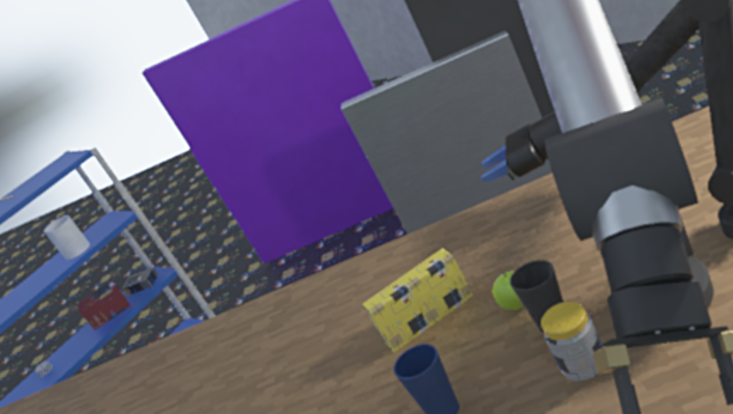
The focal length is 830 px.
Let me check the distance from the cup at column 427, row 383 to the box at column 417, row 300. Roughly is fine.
I get 24 centimetres.
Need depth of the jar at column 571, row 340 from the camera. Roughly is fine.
About 108 centimetres.
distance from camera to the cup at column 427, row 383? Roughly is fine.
Around 114 centimetres.
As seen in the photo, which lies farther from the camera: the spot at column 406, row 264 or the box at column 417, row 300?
the spot at column 406, row 264
